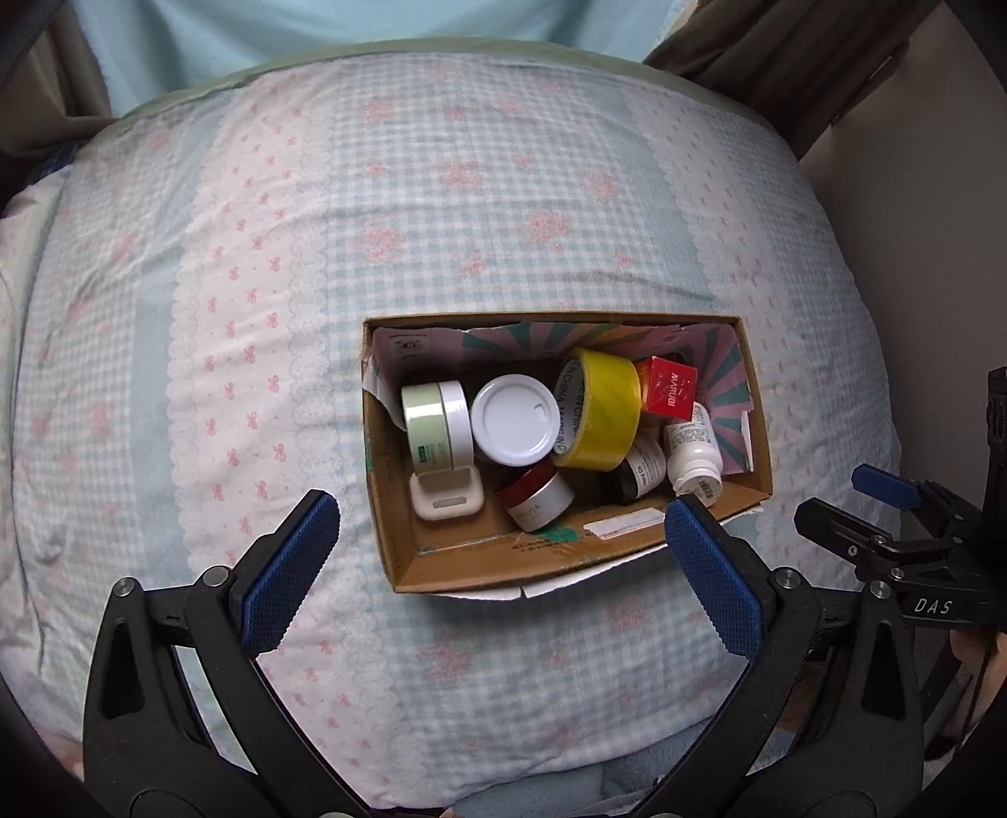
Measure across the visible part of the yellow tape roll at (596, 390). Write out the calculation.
Real size ≈ 8.8 cm
Opposite edges: (589, 469), (602, 352)
Apparent size = √((602 − 589)² + (469 − 352)²) = 118 px
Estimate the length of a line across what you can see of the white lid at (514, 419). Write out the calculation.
Real size ≈ 6.8 cm
Opposite edges: (513, 373), (517, 466)
Apparent size = √((517 − 513)² + (466 − 373)²) = 93 px
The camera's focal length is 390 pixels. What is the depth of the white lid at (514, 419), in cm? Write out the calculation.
Depth = focal length × real size ÷ apparent size = 390 × 6.8 ÷ 93 = 28.5 cm
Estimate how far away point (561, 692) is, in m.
0.282
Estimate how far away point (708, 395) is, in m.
0.348
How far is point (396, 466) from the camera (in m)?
0.276
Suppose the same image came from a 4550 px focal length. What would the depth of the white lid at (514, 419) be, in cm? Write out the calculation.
Depth = focal length × real size ÷ apparent size = 4550 × 6.8 ÷ 93 = 332.7 cm
